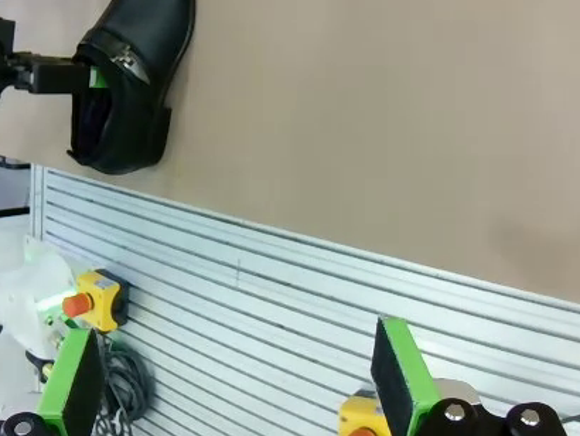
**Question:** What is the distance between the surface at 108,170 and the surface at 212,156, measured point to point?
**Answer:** 11.0 centimetres

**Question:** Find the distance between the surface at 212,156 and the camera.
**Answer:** 51.1 centimetres

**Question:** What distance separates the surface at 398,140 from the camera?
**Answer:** 41.1 centimetres

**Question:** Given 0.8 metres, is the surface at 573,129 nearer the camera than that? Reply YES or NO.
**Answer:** YES

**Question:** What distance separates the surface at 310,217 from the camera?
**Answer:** 46.4 centimetres

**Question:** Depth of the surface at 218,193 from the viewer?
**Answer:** 51.3 centimetres

